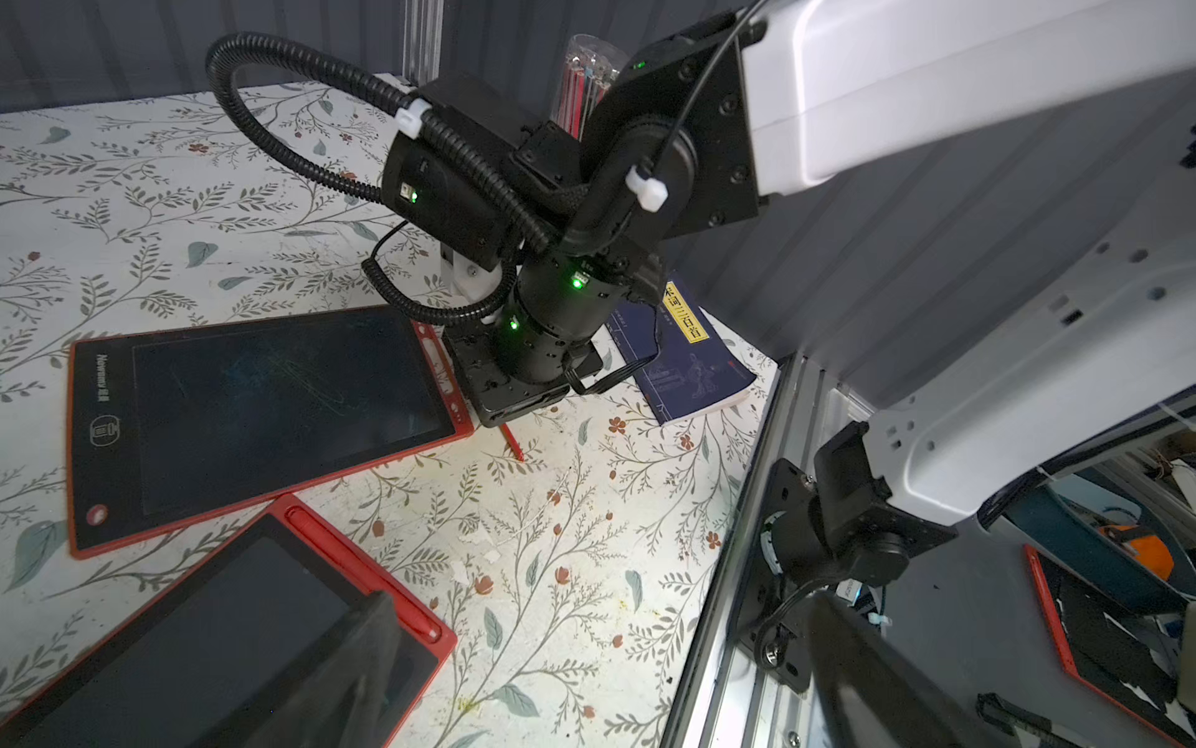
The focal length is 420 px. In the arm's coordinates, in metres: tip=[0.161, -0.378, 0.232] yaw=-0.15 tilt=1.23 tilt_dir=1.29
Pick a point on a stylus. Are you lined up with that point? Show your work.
Stylus: at (511, 443)
Where the gripper would land if lowered straight down: (467, 713)
Offset right in the image ≈ 0.001 m
Offset up in the image ≈ 0.169 m
Image right, in the arm's axes = (cos(yaw), sin(yaw)) = (cos(-0.15), sin(-0.15)) = (0.989, -0.149)
Image up, in the arm's axes = (-sin(yaw), cos(yaw)) = (0.149, 0.989)
Move = offset right × image right + offset up × image up = 0.001 × (0.989, -0.149) + 0.169 × (0.149, 0.989) = (0.026, 0.167) m
New position = tip + move = (0.161, -0.378) + (0.026, 0.167) = (0.187, -0.211) m
Distance to move = √(0.026² + 0.167²) = 0.169 m
Lined up (within 0.02 m)? 0.169 ≥ 0.02, so no
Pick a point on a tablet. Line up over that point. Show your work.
Tablet: at (259, 415)
Where the gripper would land if lowered straight down: (467, 713)
Offset right in the image ≈ -0.175 m
Offset up in the image ≈ 0.150 m
Image right, in the arm's axes = (cos(yaw), sin(yaw)) = (cos(-0.15), sin(-0.15)) = (0.989, -0.149)
Image up, in the arm's axes = (-sin(yaw), cos(yaw)) = (0.149, 0.989)
Move = offset right × image right + offset up × image up = -0.175 × (0.989, -0.149) + 0.150 × (0.149, 0.989) = (-0.151, 0.174) m
New position = tip + move = (0.161, -0.378) + (-0.151, 0.174) = (0.010, -0.204) m
Distance to move = √((-0.151)² + 0.174²) = 0.230 m
Lined up before moving (within 0.02 m)? 0.230 ≥ 0.02, so no
